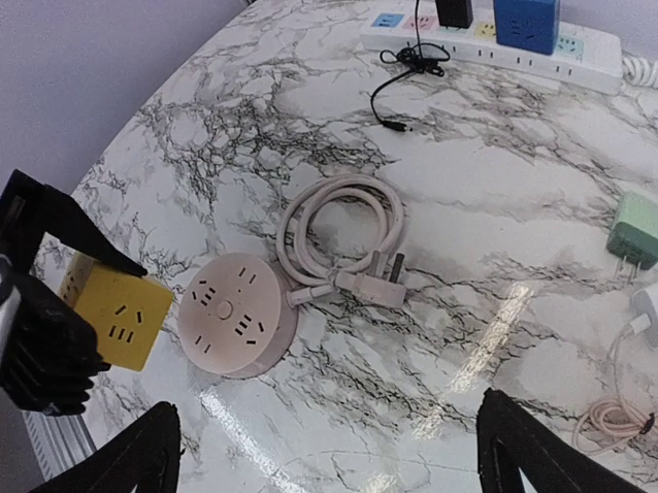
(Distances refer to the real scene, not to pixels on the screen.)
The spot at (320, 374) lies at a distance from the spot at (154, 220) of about eleven inches.
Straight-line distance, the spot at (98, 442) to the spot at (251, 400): eight inches.
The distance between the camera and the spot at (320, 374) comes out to ten inches.
